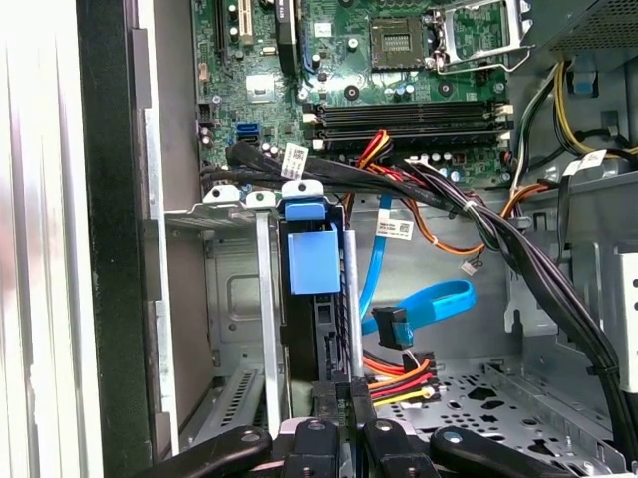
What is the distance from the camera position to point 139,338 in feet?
0.49

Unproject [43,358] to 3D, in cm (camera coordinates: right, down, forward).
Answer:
(-22.3, 9.4, 31.9)

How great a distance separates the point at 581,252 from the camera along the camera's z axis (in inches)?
9.49

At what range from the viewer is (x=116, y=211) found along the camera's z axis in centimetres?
14.9

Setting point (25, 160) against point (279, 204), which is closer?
point (279, 204)

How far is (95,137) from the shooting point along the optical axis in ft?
0.49

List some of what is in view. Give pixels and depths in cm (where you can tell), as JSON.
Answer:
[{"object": "disk", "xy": [314, 261], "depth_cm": 16.8}, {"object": "blue flat wire", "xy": [429, 300]}, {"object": "loose black plug", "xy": [391, 327], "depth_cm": 21.0}]

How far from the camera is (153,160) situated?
0.16 metres

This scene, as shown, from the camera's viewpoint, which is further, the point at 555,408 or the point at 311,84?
the point at 311,84

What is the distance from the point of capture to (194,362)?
0.853 ft

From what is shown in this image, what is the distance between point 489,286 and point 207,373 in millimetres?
236

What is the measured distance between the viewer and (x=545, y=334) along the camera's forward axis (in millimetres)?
270

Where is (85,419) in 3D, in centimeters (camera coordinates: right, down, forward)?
(-18.9, 14.4, 31.8)

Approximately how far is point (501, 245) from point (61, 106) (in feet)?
1.15

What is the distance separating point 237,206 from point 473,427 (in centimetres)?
18.8

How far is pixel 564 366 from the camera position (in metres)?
0.27

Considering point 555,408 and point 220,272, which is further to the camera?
point 220,272

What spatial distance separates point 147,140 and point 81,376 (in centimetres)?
25.4
